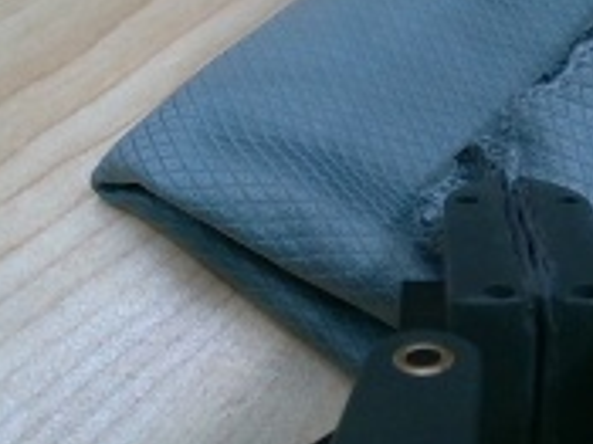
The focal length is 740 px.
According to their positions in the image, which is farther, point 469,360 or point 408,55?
point 408,55

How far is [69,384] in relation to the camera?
12.8 cm

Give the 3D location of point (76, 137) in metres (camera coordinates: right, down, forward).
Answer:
(-0.042, -0.017, 0.154)

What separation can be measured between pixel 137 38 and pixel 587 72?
0.099 meters

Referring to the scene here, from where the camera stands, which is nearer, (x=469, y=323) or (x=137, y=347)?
(x=469, y=323)

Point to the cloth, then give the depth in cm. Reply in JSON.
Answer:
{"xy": [398, 113], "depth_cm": 13.5}

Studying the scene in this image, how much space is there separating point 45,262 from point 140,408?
3.3cm

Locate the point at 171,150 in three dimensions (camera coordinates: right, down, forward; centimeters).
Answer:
(-1.9, -1.1, 12.1)

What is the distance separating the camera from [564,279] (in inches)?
3.01

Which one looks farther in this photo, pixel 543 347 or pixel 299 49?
pixel 299 49

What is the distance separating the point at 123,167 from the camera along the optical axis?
5.08 inches

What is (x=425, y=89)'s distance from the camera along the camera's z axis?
0.466 feet

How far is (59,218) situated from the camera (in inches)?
5.69

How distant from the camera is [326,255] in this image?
0.108 meters

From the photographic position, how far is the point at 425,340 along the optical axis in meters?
0.075

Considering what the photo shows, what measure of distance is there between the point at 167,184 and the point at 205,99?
1.9 centimetres

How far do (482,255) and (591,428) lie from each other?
0.023m

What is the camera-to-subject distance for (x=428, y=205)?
0.369ft
